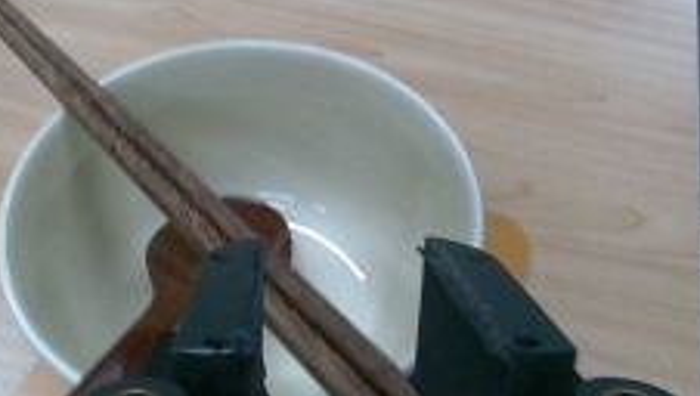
The actual distance between point (x=261, y=137) and point (x=614, y=245) is close to 5.3 inches.
Comparing point (x=515, y=44) with point (x=261, y=137), the object at greater depth is point (x=515, y=44).
The camera sees point (x=314, y=1) at a depth of 13.2 inches.
The distance from the camera to point (x=500, y=60) is 12.4 inches.
Out of point (x=614, y=245) and point (x=122, y=85), the one further from the camera is point (x=614, y=245).
Point (x=357, y=122) is at a depth of 8.2 inches.
